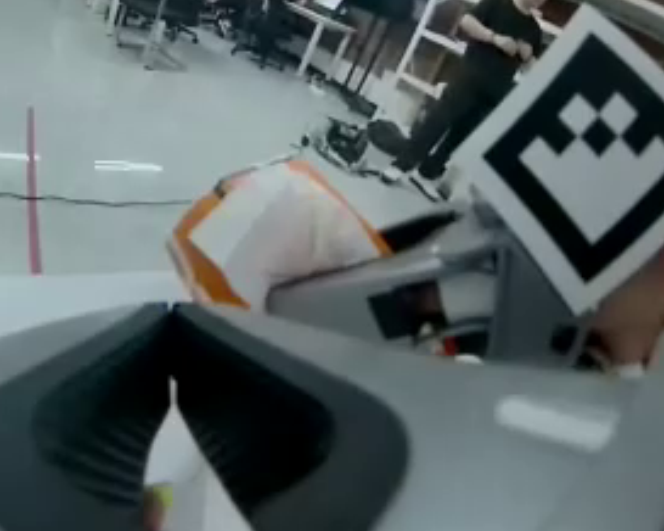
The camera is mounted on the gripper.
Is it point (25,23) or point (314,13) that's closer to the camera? point (25,23)
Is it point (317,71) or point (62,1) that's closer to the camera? point (62,1)
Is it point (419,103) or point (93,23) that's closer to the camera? point (93,23)
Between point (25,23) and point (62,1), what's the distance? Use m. 1.21
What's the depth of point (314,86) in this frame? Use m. 3.80
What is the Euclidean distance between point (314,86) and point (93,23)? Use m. 2.46
